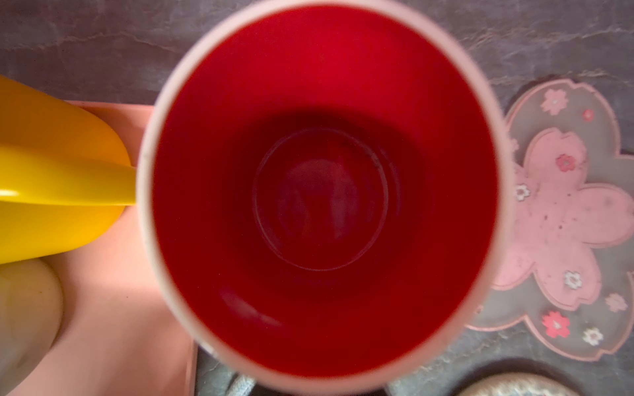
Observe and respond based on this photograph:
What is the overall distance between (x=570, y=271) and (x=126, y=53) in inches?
12.25

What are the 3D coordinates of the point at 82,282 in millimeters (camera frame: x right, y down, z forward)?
(-145, 54, 140)

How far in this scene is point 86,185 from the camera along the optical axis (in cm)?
7.4

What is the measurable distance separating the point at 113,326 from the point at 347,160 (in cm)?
17.2

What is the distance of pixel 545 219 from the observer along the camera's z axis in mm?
135

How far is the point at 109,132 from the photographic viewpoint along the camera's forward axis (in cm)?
12.7

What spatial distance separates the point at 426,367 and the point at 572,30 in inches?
8.66

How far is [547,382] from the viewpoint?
0.13 metres

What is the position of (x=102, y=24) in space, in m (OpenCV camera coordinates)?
(-0.145, -0.108, 0.153)

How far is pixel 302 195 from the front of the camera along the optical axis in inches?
4.91

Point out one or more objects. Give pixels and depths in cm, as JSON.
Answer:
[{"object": "pink flower coaster", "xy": [562, 220], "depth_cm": 13.4}]

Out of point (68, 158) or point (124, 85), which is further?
point (124, 85)

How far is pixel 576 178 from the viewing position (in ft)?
0.44

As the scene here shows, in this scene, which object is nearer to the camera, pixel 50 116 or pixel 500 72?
pixel 50 116

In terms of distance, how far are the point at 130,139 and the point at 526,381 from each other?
0.887 feet

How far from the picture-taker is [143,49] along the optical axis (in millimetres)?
151

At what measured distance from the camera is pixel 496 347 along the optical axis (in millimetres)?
134

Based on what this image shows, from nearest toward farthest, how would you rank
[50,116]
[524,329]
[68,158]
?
[68,158] < [50,116] < [524,329]
